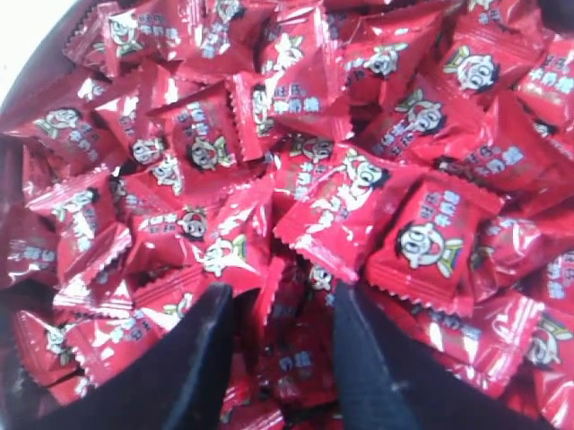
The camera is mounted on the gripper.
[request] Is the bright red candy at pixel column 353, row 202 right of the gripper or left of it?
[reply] right
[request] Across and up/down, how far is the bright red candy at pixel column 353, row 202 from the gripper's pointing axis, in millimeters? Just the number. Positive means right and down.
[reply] [20, -26]
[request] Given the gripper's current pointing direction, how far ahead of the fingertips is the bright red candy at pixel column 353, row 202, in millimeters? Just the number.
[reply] 16
